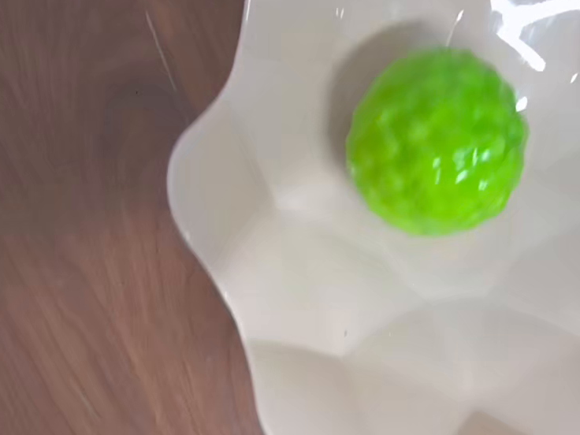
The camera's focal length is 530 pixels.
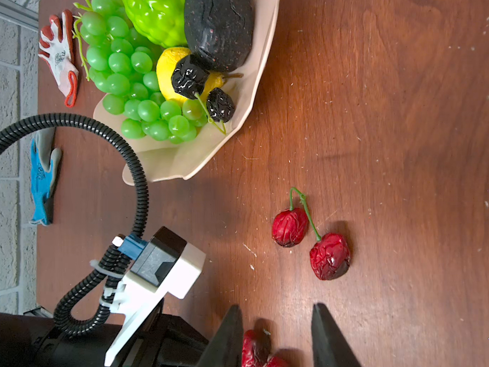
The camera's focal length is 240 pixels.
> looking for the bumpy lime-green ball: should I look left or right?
left
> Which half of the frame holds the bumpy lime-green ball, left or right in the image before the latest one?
right
